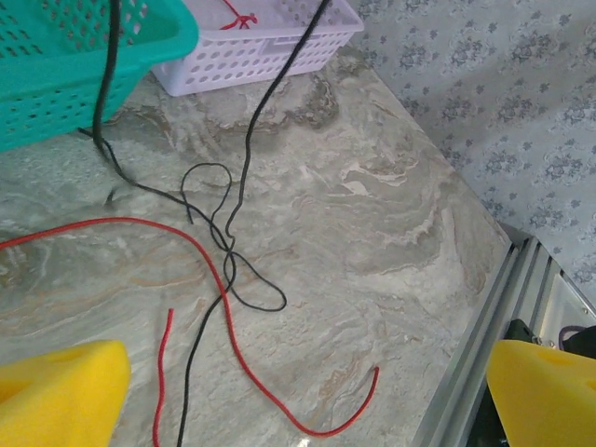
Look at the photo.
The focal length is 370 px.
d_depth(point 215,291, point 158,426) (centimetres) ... 6
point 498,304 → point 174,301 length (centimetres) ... 41
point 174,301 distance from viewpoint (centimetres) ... 26
